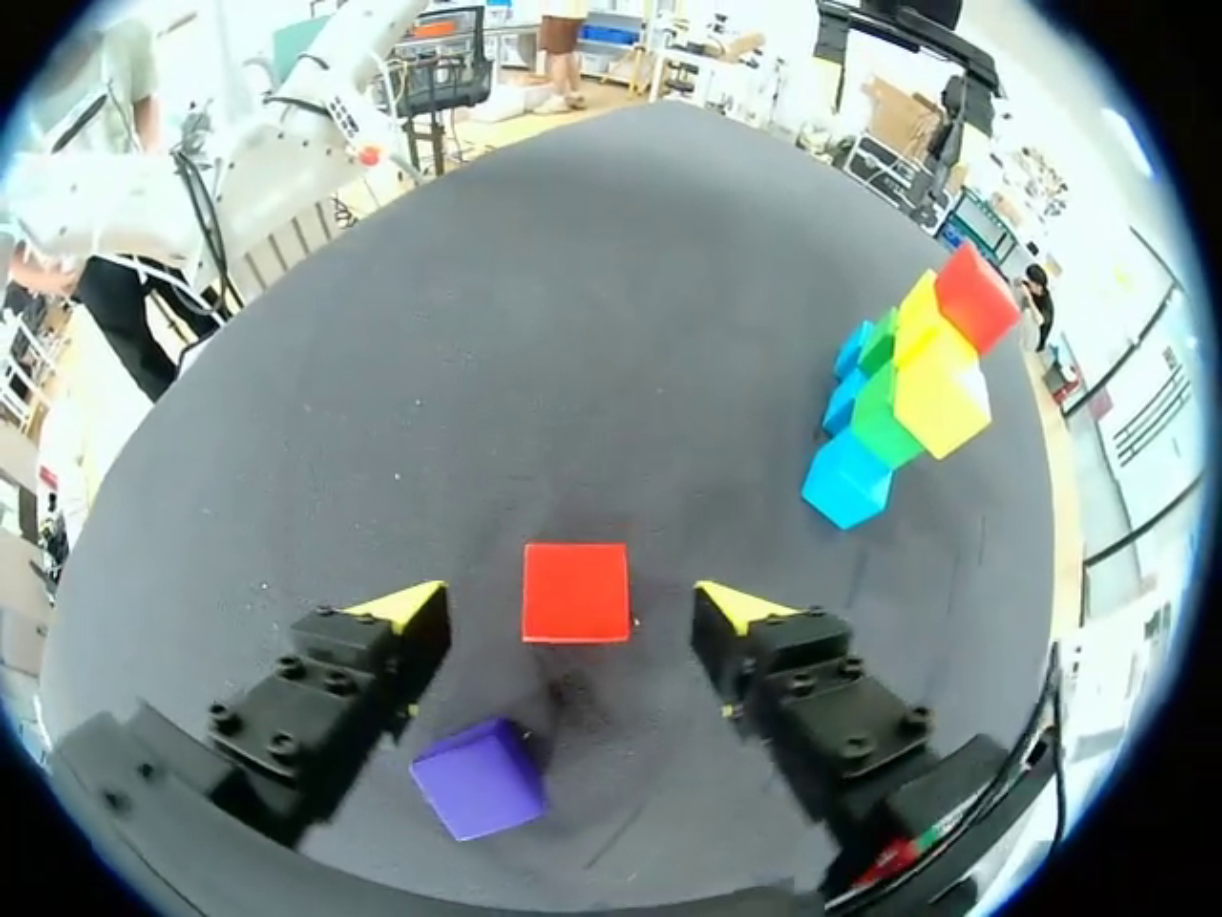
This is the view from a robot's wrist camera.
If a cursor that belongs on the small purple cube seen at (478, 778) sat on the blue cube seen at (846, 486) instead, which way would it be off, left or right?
Right
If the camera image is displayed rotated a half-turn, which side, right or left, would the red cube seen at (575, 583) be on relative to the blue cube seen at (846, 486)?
Right
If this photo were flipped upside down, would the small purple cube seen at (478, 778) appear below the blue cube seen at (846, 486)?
No
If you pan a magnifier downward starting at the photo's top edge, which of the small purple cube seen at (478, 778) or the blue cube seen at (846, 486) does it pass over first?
The blue cube
